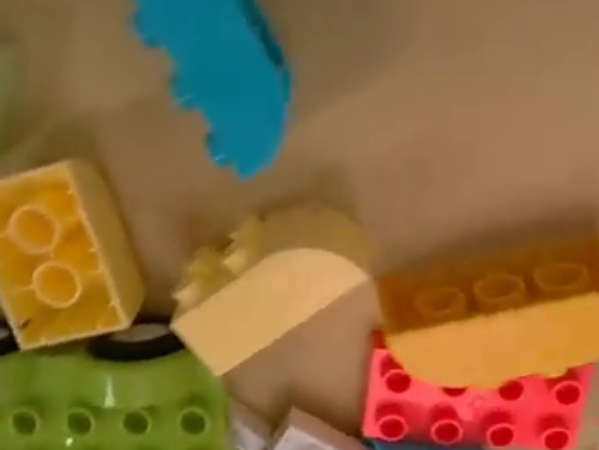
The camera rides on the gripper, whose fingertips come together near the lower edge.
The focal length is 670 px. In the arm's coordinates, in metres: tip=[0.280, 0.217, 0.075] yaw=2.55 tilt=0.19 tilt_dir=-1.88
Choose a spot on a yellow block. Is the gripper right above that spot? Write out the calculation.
Yellow block: pixel (53, 254)
Going straight down, the gripper lands at: (299, 255)
Offset right in the picture ≈ -0.066 m
Offset up in the picture ≈ -0.004 m
Picture right, in the arm's axes = (cos(yaw), sin(yaw)) = (cos(2.55), sin(2.55)) = (-0.830, 0.558)
Picture up, in the arm's axes = (-sin(yaw), cos(yaw)) = (-0.558, -0.830)
Move = offset right × picture right + offset up × picture up = -0.066 × (-0.830, 0.558) + (-0.004) × (-0.558, -0.830) = (0.057, -0.034) m
New position = tip + move = (0.280, 0.217) + (0.057, -0.034) = (0.337, 0.183) m
Length of the move = √(0.057² + (-0.034)²) = 0.066 m
Lined up (within 0.02 m)? 0.066 ≥ 0.02, so no
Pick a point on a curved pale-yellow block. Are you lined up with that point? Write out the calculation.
Curved pale-yellow block: pixel (271, 283)
Going straight down, the gripper lands at: (299, 255)
Offset right in the picture ≈ -0.007 m
Offset up in the picture ≈ -0.007 m
Picture right, in the arm's axes = (cos(yaw), sin(yaw)) = (cos(2.55), sin(2.55)) = (-0.830, 0.558)
Picture up, in the arm's axes = (-sin(yaw), cos(yaw)) = (-0.558, -0.830)
Move = offset right × picture right + offset up × picture up = -0.007 × (-0.830, 0.558) + (-0.007) × (-0.558, -0.830) = (0.010, 0.002) m
New position = tip + move = (0.280, 0.217) + (0.010, 0.002) = (0.290, 0.219) m
Length of the move = √(0.010² + 0.002²) = 0.010 m
Lined up (within 0.02 m)? 0.010 < 0.02, so yes
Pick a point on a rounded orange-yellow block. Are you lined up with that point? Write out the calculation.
Rounded orange-yellow block: pixel (509, 310)
Going straight down, the gripper lands at: (299, 255)
Offset right in the picture ≈ 0.052 m
Offset up in the picture ≈ -0.015 m
Picture right, in the arm's axes = (cos(yaw), sin(yaw)) = (cos(2.55), sin(2.55)) = (-0.830, 0.558)
Picture up, in the arm's axes = (-sin(yaw), cos(yaw)) = (-0.558, -0.830)
Move = offset right × picture right + offset up × picture up = 0.052 × (-0.830, 0.558) + (-0.015) × (-0.558, -0.830) = (-0.035, 0.041) m
New position = tip + move = (0.280, 0.217) + (-0.035, 0.041) = (0.245, 0.258) m
Length of the move = √((-0.035)² + 0.041²) = 0.054 m
Lined up (within 0.02 m)? 0.054 ≥ 0.02, so no
